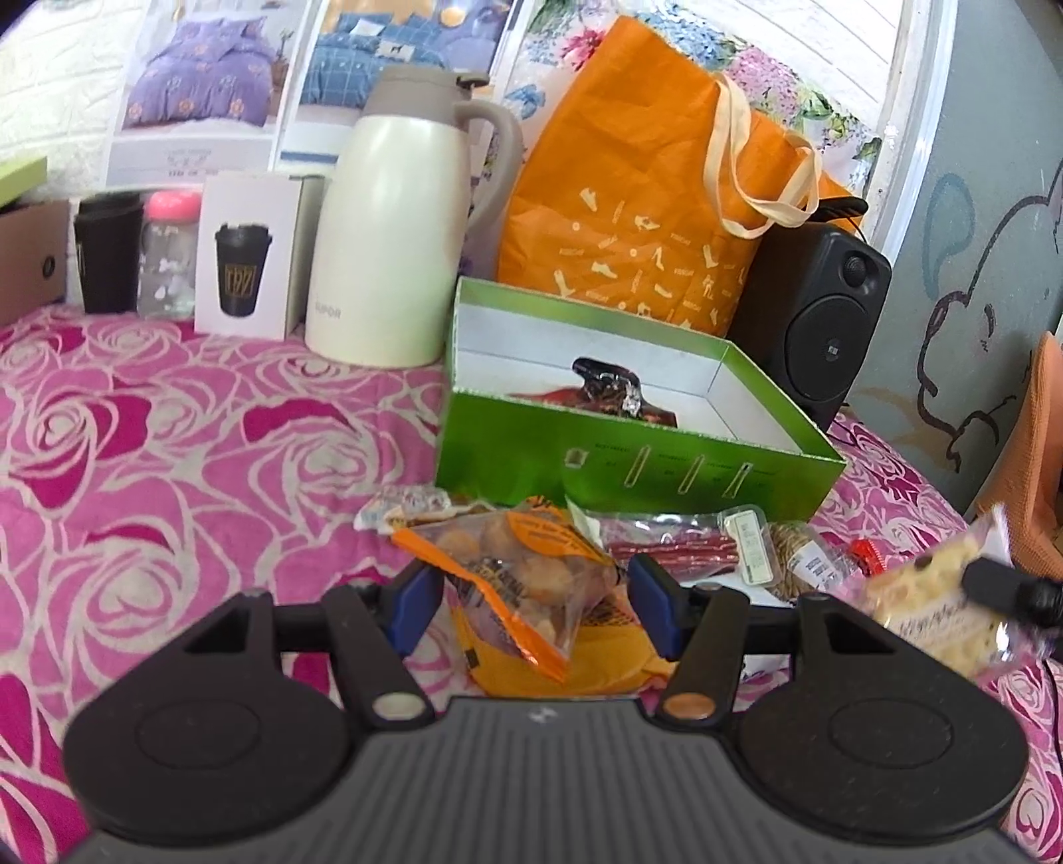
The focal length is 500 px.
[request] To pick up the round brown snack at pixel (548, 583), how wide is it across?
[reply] about 18 mm
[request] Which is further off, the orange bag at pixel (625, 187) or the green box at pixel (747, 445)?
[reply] the orange bag
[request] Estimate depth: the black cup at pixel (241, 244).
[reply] about 335 mm
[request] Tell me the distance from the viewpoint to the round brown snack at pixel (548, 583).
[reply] about 138 mm
